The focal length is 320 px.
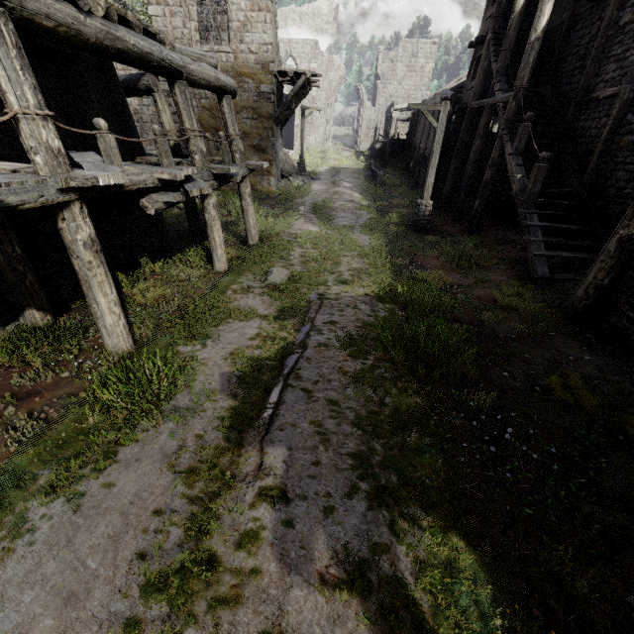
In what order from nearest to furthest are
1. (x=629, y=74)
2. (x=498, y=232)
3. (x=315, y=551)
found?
1. (x=315, y=551)
2. (x=629, y=74)
3. (x=498, y=232)

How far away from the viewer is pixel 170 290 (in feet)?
25.9

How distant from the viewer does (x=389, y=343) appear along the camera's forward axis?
17.8 ft

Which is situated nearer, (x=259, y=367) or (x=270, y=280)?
(x=259, y=367)

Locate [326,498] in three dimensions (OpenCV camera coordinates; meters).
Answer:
(0.10, 1.87, 3.27)

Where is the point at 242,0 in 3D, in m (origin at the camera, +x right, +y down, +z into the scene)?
(-3.66, -15.50, 15.52)

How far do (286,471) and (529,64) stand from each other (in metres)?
15.0

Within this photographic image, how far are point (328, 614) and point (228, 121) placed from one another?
11230 millimetres

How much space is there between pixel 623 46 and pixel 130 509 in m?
16.5

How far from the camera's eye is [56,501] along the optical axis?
123 inches

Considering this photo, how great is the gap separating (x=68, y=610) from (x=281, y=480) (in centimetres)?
187

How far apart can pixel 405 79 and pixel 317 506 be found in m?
45.1

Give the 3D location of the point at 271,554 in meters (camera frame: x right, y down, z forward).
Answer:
(-0.40, 2.11, 2.81)

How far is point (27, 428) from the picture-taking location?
13.7 feet

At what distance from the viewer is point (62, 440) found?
3.85 meters

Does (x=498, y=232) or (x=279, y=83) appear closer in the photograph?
(x=498, y=232)

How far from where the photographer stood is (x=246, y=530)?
2.96m

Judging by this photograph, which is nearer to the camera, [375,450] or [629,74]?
[375,450]

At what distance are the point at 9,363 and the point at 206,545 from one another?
472 cm

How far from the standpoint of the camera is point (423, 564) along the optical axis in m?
2.82

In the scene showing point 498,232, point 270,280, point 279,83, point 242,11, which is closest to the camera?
point 270,280

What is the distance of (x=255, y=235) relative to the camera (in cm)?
1137

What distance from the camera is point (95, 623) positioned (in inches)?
92.3
